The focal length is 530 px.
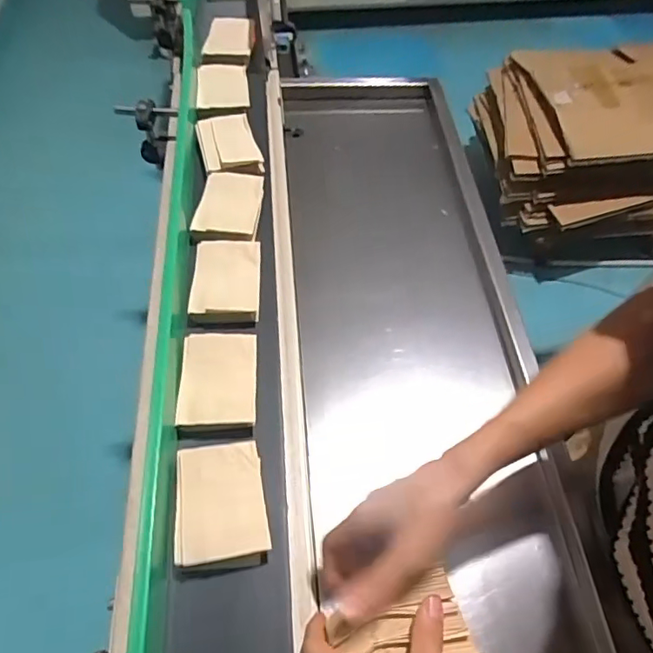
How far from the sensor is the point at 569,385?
0.375 metres

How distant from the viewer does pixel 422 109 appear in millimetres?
890

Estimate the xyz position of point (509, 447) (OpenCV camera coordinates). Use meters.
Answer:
(0.131, 0.087, 0.366)

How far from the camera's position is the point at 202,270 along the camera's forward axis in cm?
61.7

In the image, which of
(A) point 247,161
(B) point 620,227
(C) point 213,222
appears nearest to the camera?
(C) point 213,222

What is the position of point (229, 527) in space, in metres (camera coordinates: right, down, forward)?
(-0.082, 0.174, 0.448)

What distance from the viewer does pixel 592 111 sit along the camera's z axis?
63.09 inches

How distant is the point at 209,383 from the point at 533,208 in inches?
54.50

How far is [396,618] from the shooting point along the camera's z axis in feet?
1.192

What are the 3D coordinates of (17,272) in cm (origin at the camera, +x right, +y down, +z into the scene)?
(-122.2, -20.0, 222.9)

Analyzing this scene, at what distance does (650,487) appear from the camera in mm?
343

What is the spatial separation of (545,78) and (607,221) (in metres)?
0.490

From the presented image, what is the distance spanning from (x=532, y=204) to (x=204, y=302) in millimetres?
1320

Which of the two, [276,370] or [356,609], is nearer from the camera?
[356,609]

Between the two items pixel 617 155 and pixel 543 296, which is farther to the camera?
pixel 543 296

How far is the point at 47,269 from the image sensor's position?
228.2cm

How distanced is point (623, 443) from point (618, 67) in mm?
1649

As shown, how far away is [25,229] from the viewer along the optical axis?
2.207 meters

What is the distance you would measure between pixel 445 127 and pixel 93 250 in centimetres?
184.6

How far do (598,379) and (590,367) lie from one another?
11 millimetres

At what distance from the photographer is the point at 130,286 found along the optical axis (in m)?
2.449

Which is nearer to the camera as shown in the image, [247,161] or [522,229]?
[247,161]

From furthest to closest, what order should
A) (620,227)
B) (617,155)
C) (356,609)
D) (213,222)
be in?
(620,227)
(617,155)
(213,222)
(356,609)
